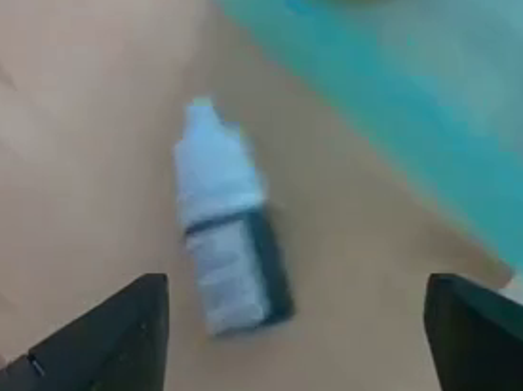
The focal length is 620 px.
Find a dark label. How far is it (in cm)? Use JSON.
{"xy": [225, 243], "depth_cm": 12.1}
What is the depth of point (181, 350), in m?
0.138
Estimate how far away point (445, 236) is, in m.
0.135
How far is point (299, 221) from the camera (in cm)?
13.8
